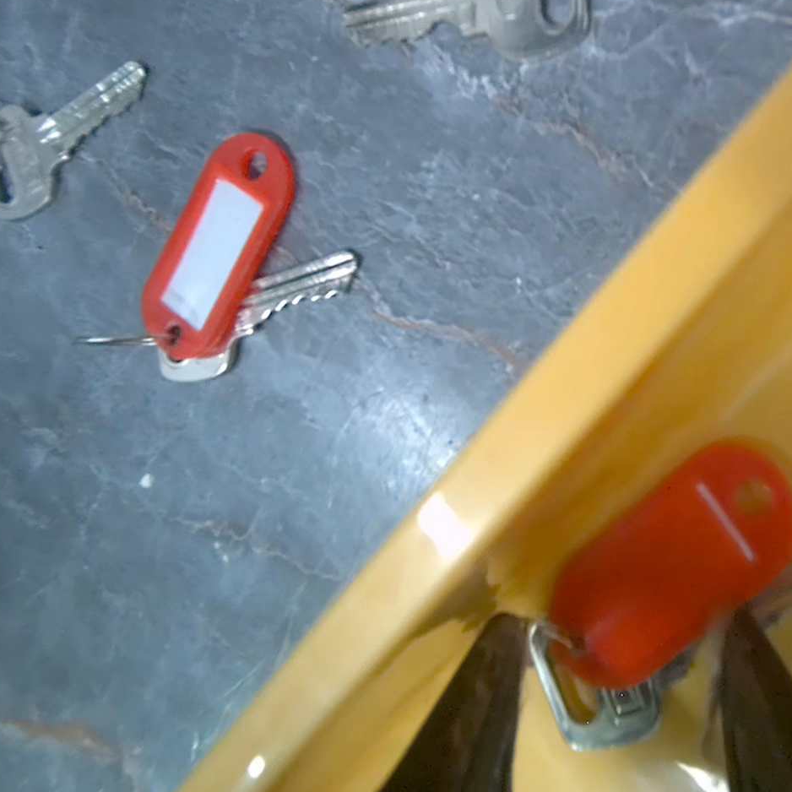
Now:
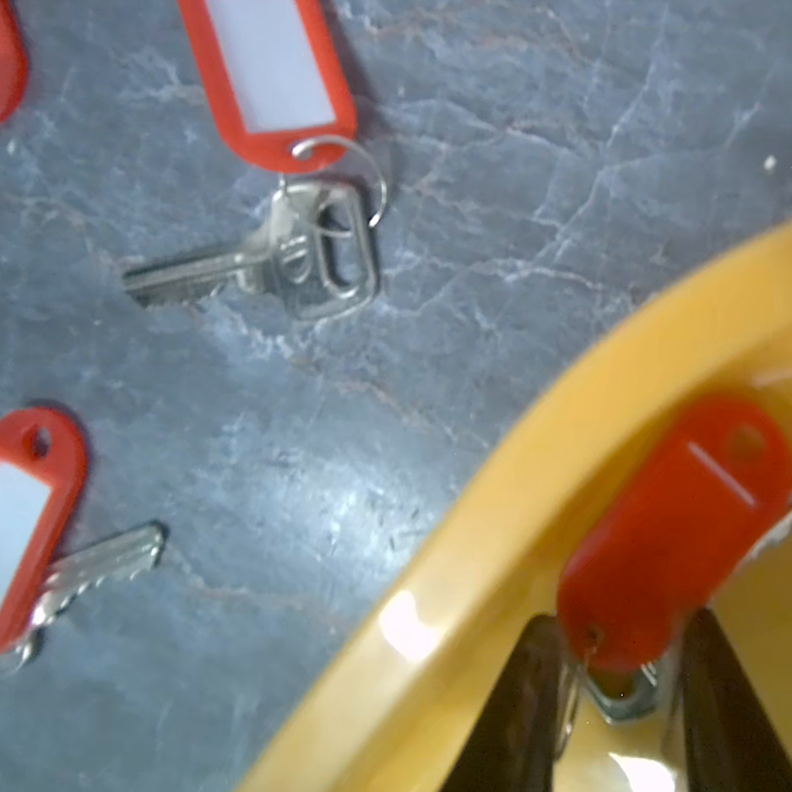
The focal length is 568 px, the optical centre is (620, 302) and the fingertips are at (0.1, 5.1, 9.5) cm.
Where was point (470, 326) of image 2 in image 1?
[679, 71]
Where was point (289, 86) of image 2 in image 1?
out of view
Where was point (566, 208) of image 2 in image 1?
out of view
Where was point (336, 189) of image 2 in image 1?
out of view
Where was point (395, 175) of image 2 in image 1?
out of view
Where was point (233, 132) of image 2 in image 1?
out of view
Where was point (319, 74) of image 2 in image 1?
out of view
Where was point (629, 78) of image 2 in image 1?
out of view
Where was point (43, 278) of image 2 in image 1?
[269, 16]
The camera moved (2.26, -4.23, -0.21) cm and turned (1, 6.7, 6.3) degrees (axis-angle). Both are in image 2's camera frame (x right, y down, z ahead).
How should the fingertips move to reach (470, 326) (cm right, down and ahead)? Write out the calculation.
Same point in image 1: (679, 71)
Lens distortion: small
Corrected for the turn = (679, 71) rotated by (-1, -6.7, -6.3) degrees = (587, 82)
Parallax in y = 82 - 326 = -244 px
Pixels from centre = 82 - 302 = -220 px
Depth = (focal length * move down - pixels from centre * move ahead) / parallax = (568 * (-4.23) - (-220) * (-0.21)) / (-244) = (-2402.64 - 46.2) / (-244) = -2448.84 / (-244) = 10.0 cm
Right of the camera = (x - centre x) * depth / focal length = (470 - 620) * 10.0 / 568 = -2.6 cm
Down from the camera = (y - centre y) * depth / focal length = (326 - 302) * 10.0 / 568 = 0.4 cm
Offset = (right, down, depth) - fingertips = (-2.6, 0.4, 10.0) - (0.1, 5.1, 9.5) = (-2.7, -4.7, 0.5) cm
Between the fingers? no
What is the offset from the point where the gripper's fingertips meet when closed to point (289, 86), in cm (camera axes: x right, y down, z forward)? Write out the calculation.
Same point in image 1: out of view, so can't triangulate
Depth ~ 10.1 cm
Right of the camera ~ -5.9 cm
Down from the camera ~ -3.6 cm
Offset = (right, down, depth) - fingertips = (-5.9, -3.6, 10.1) - (0.1, 5.1, 9.5) = (-6.0, -8.7, 0.6) cm
Between the fingers? no
